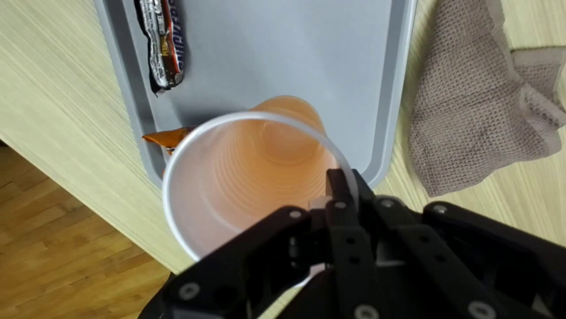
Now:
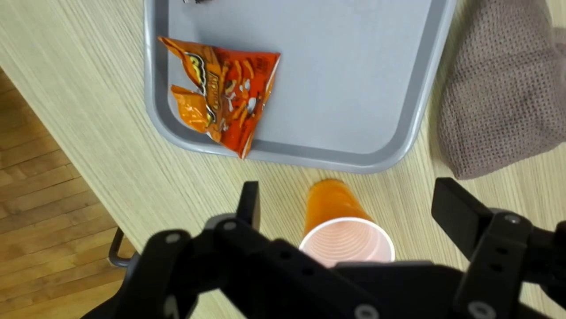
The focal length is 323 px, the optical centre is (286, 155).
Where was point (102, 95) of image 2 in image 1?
[111, 167]
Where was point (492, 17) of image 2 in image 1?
[443, 65]
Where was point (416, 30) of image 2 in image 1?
[375, 74]
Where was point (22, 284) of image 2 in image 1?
[93, 264]
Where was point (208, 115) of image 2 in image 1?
hidden
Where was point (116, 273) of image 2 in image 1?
hidden
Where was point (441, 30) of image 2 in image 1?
[398, 76]
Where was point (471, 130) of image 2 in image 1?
[437, 159]
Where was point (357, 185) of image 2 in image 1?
hidden
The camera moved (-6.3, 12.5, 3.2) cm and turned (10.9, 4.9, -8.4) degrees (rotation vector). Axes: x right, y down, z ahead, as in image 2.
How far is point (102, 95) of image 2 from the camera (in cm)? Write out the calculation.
Same point in image 1: (111, 167)
Lens distortion: small
With the camera's turn undone = (111, 167) rotated by (-10.9, -4.9, 8.4) degrees = (65, 202)
Parallax in y = 202 - 95 = 107 px
Pixels from centre = 202 - 155 = 47 px
Depth = (focal length · move down - pixels from centre · move ahead) / parallax = (323 · 12.5 - 47 · 3.2) / 107 = (4037.5 - 150.4) / 107 = 3887.1 / 107 = 36.3 cm
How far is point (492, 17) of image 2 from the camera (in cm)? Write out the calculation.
Same point in image 1: (443, 65)
Lens distortion: small
With the camera's turn undone = (443, 65) rotated by (-10.9, -4.9, 8.4) degrees = (413, 151)
Parallax in y = 151 - 17 = 134 px
Pixels from centre = 151 - 155 = -4 px
Depth = (focal length · move down - pixels from centre · move ahead) / parallax = (323 · 12.5 - (-4) · 3.2) / 134 = (4037.5 - (-12.8)) / 134 = 4050.3 / 134 = 30.2 cm
